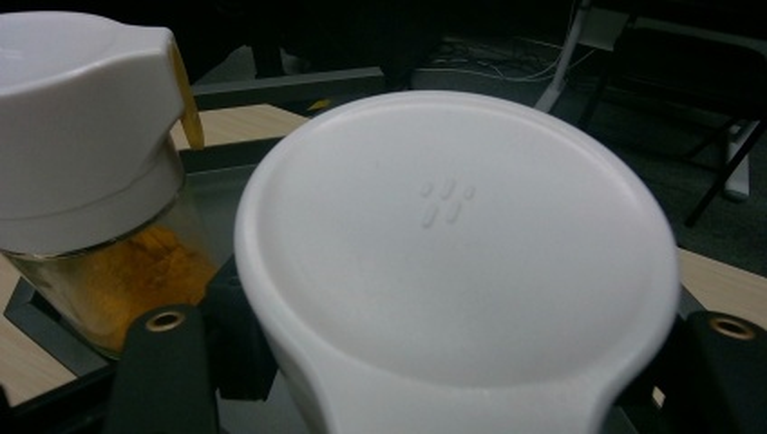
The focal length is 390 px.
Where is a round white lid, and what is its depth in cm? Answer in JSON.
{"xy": [453, 235], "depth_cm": 7.5}
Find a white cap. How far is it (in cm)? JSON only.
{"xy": [82, 163], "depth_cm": 9.9}
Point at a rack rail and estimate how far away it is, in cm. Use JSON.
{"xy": [279, 85], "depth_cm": 24.5}
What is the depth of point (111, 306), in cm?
13.3
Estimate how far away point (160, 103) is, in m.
0.110
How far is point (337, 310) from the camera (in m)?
0.065
